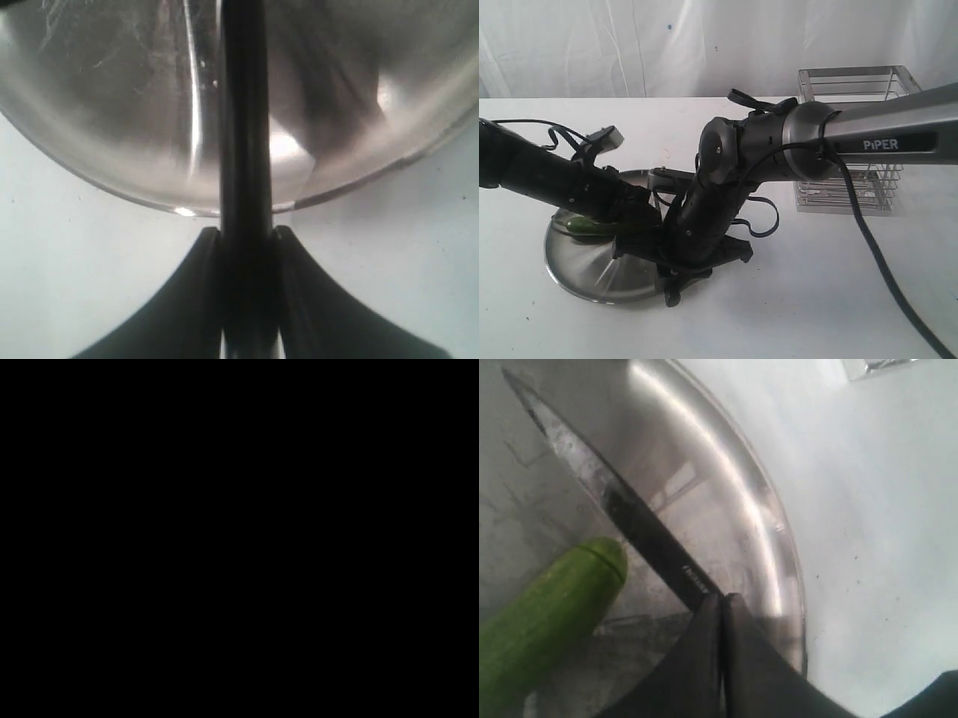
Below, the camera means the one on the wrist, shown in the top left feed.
**How far does the camera sit from the knife handle located at [243, 112]? Roughly is fine.**
About 9 centimetres

**Does pixel [419, 183] sit beyond the 9.2 centimetres mark from the camera?**
Yes

**I'd like the distance from the camera to pixel [84, 277]. Roughly is fine.**
About 20 centimetres

**Report the depth value at pixel [354, 257]. Roughly is fine.**
About 14 centimetres

**Compare the depth of pixel [210, 301] and pixel [186, 57]; which is closer to the camera?**
Pixel [210, 301]

**Estimate the depth separation of pixel [48, 262] relative to pixel [140, 178]. Roughly is fine.**
About 6 centimetres

**Give the 3D distance separating the knife handle located at [243, 112] and pixel [84, 277]. Roughly is fine.**
About 16 centimetres

